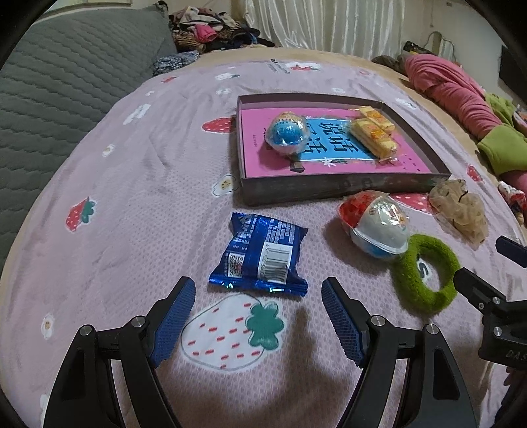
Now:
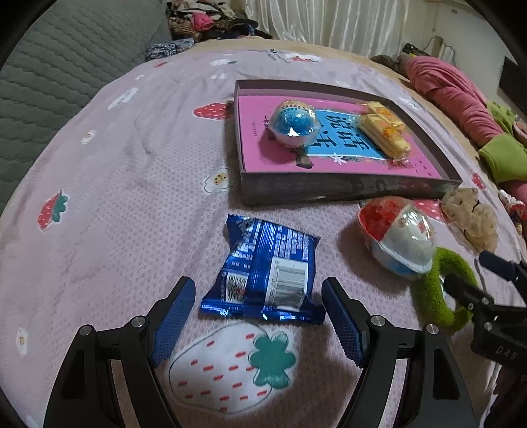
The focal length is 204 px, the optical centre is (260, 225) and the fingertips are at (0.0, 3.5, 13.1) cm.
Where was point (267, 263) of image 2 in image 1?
[260, 246]
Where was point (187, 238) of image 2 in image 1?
[200, 231]
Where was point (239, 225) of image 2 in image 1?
[241, 219]
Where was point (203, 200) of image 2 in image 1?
[212, 202]
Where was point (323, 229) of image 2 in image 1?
[311, 222]
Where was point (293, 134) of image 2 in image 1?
[285, 144]
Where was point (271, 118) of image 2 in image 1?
[267, 131]
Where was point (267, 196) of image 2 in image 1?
[264, 197]
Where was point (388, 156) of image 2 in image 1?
[376, 156]
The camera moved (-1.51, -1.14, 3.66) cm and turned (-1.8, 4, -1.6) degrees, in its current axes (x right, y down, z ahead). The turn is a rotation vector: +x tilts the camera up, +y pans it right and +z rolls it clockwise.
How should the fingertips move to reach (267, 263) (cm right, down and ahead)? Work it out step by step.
In image 1: (260, 246)
Lens distortion: small
Without the rotation = (260, 246) rotated by (1.8, -4, 1.6) degrees = (245, 239)
Disparity in y = 239 - 263 = -24 px
Pixels from centre = 239 - 225 = 14 px
Depth = (focal length · move down - pixels from centre · move ahead) / disparity = (204 · (-1.14) - 14 · 3.66) / (-24) = (-232.56 - 51.24) / (-24) = -283.8 / (-24) = 11.8 cm
Right of the camera = (x - centre x) · depth / focal length = (267 - 260) · 11.8 / 204 = 0.4 cm
Down from the camera = (y - centre y) · depth / focal length = (263 - 225) · 11.8 / 204 = 2.2 cm
From the fingertips = (right, down, depth) - fingertips = (0.4, 2.2, 11.8) - (0.0, 3.5, 13.1) = (0.4, -1.3, -1.3) cm
Between the fingers? maybe
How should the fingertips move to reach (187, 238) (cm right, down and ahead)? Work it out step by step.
In image 1: (200, 231)
Lens distortion: small
Without the rotation = (200, 231) rotated by (1.8, -4, 1.6) degrees = (184, 223)
Disparity in y = 223 - 238 = -15 px
Pixels from centre = 223 - 225 = -2 px
Depth = (focal length · move down - pixels from centre · move ahead) / disparity = (204 · (-1.14) - (-2) · 3.66) / (-15) = (-232.56 - (-7.32)) / (-15) = -225.24 / (-15) = 15.0 cm
Right of the camera ≈ -5.6 cm
Down from the camera ≈ 1.0 cm
From the fingertips = (right, down, depth) - fingertips = (-5.6, 1.0, 15.0) - (0.0, 3.5, 13.1) = (-5.6, -2.5, 1.9) cm
Between the fingers? no
